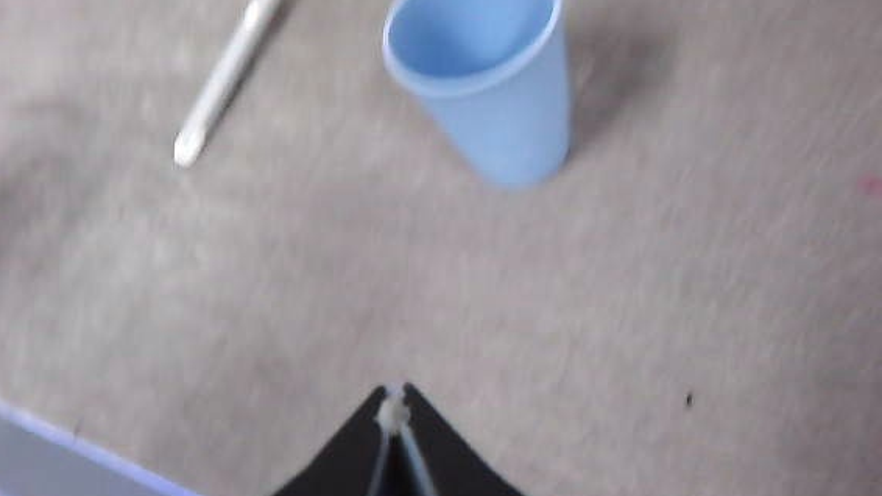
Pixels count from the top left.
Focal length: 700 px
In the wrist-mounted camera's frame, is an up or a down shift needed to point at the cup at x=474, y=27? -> That's a move up.
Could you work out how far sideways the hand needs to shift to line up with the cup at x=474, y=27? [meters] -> 0.041 metres to the right, roughly.
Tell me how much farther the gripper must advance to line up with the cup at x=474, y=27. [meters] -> The cup at x=474, y=27 is 0.265 metres ahead.
